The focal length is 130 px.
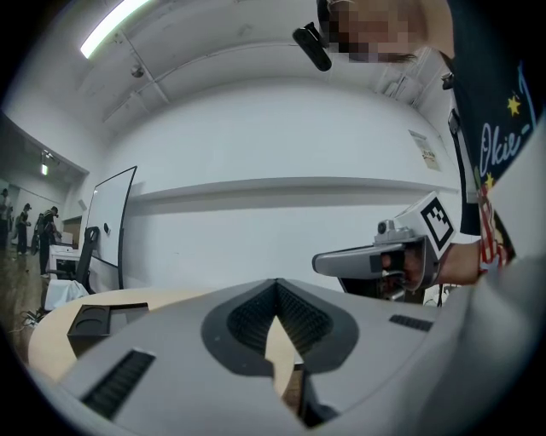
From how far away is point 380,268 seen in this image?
0.356ft

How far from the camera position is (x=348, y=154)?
82.4 centimetres

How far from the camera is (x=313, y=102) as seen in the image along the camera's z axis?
3.201 ft

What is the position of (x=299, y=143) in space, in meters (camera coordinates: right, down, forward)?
(0.199, -0.557, 0.864)

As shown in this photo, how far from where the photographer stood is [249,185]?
900mm

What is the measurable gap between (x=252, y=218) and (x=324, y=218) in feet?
1.70

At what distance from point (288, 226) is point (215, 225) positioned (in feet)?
1.81

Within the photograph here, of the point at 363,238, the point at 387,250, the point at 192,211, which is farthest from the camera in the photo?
the point at 192,211

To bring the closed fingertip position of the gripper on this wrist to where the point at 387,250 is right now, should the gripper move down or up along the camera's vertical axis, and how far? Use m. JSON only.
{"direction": "up", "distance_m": 0.018}

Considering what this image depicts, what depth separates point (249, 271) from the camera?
0.84 meters

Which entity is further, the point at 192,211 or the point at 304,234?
the point at 192,211

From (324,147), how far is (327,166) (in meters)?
0.17

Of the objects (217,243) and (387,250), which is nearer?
(387,250)

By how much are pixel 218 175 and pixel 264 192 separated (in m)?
0.36

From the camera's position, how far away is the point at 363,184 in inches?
33.96

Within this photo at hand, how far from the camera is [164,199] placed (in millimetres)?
1016

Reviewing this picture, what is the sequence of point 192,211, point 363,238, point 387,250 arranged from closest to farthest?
point 387,250
point 363,238
point 192,211

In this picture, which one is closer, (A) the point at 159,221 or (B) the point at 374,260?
(B) the point at 374,260

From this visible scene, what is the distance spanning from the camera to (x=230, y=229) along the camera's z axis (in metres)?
0.92

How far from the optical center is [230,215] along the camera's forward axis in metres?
0.94

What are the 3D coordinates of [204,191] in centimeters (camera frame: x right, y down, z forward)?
(-54.8, -21.7, 94.5)

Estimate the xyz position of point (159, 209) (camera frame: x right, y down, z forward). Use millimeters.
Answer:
(-1095, -81, 999)

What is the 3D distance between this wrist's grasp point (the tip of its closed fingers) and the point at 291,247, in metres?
0.77

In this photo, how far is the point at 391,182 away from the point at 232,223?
130.0 cm

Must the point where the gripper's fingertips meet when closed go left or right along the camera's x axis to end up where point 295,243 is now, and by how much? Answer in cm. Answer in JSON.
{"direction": "right", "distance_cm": 14.7}

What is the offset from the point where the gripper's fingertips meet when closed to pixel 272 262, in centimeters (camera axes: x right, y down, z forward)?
(-1.1, 25.0, 73.7)

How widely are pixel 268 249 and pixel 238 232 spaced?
0.825 ft
